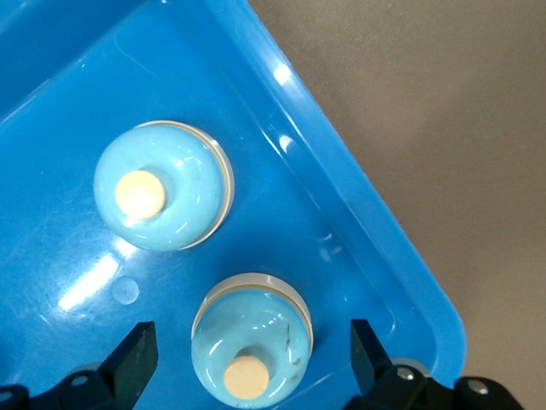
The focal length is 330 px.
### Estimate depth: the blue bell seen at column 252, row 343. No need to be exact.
147 millimetres.

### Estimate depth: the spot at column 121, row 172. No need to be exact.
135 millimetres.

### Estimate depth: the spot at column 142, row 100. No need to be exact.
167 millimetres.

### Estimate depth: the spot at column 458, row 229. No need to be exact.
178 millimetres.

